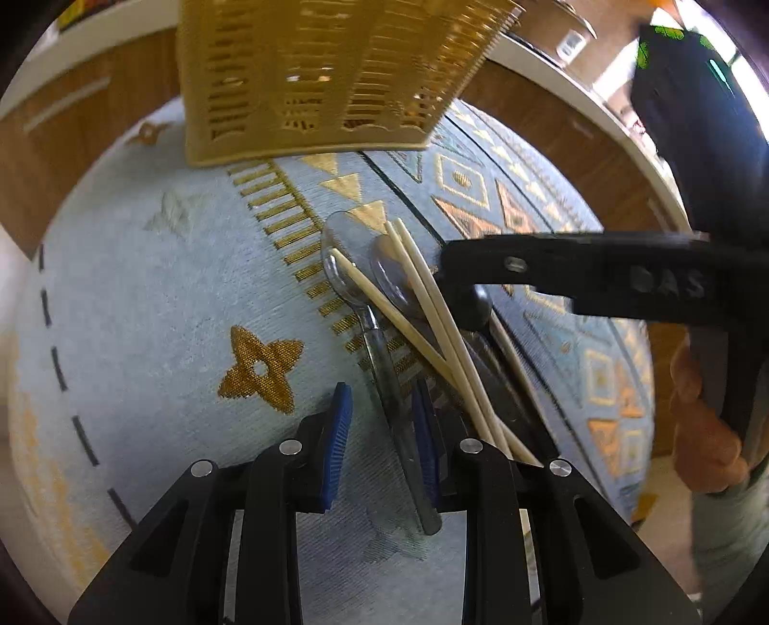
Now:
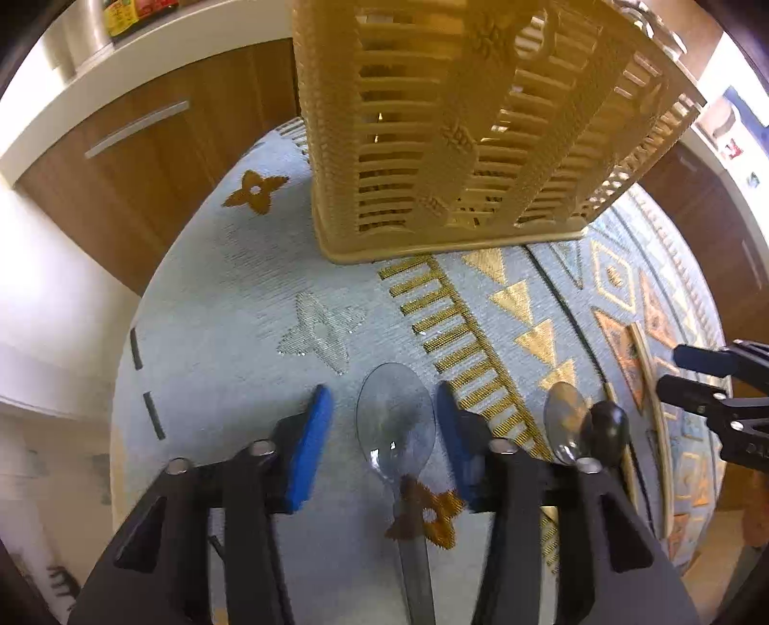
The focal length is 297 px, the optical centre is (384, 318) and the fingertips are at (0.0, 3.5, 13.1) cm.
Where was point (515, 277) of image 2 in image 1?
[348, 171]
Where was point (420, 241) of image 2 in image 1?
[260, 145]
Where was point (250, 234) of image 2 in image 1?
[137, 160]
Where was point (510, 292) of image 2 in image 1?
[341, 180]
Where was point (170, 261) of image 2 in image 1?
[77, 190]
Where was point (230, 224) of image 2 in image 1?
[125, 155]
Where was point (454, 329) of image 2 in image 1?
[284, 204]
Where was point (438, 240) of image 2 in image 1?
[276, 144]
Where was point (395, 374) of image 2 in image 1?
[229, 237]
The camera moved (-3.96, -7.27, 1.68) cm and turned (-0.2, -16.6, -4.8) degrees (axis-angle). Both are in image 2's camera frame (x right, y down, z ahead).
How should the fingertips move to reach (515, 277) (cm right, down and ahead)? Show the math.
In image 1: (348, 171)
Lens distortion: too large to triangulate
Depth ≈ 15.6 cm
Right of the camera ≈ 7.5 cm
Down from the camera ≈ -2.3 cm
Offset = (right, down, depth) − fingertips = (7.5, -2.3, 15.6) − (0.0, 3.5, 13.1) = (7.5, -5.8, 2.5) cm
Would the fingertips close on that exact spot? no
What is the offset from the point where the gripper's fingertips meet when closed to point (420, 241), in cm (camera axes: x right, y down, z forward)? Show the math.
In image 1: (260, 145)
Lens distortion: too large to triangulate
Depth ≈ 14.7 cm
Right of the camera = (x − centre x) × depth / focal length = (420 − 384) × 14.7 / 297 = 1.8 cm
Down from the camera = (y − centre y) × depth / focal length = (241 − 318) × 14.7 / 297 = -3.8 cm
Offset = (right, down, depth) − fingertips = (1.8, -3.8, 14.7) − (0.0, 3.5, 13.1) = (1.8, -7.3, 1.6) cm
Would the fingertips close on that exact spot? no
